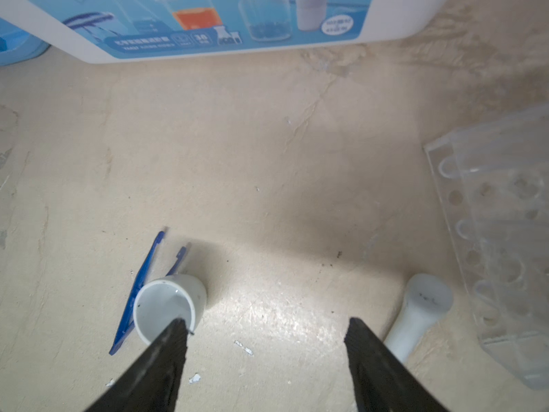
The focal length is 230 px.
Q1. Report the blue label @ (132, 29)'s offset above or below the gripper's aim line in the gripper frame.
A1. 11.3 cm up

Q2. How far in front of the end effector tip, along its axis, is the blue label?
A2. 11.5 cm

Q3. Which side of the fingers is the blue label on, and how far over?
A3. 8.2 cm to the left

